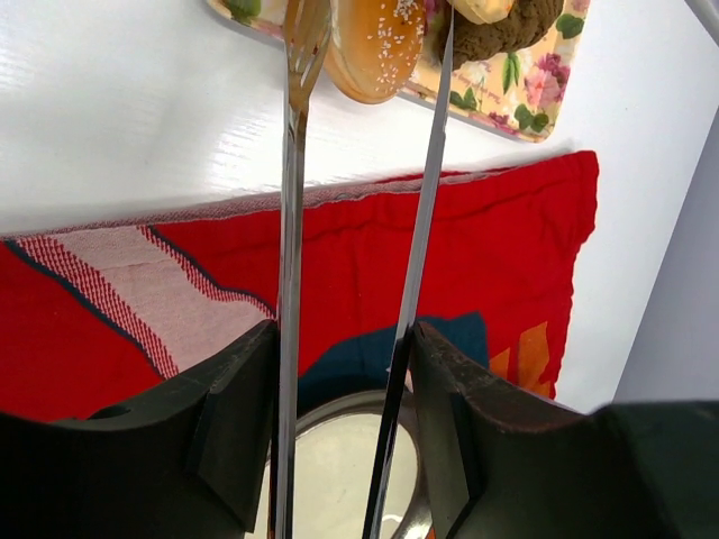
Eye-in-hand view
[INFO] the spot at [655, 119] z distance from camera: 486 mm
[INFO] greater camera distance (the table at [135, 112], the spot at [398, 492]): The spot at [398, 492]
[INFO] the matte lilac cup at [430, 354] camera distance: No matte lilac cup in view
